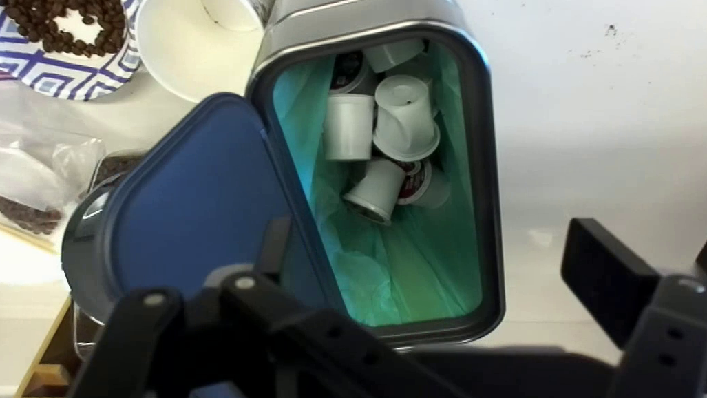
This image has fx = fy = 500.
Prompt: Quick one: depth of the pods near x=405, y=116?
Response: 34.3 centimeters

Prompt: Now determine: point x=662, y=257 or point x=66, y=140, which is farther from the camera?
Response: point x=662, y=257

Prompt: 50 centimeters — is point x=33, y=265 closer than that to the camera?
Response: no

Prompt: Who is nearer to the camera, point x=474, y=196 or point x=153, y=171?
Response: point x=153, y=171

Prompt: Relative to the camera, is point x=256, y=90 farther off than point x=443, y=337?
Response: no

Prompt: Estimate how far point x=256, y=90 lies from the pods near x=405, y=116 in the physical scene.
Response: 12.9 centimeters

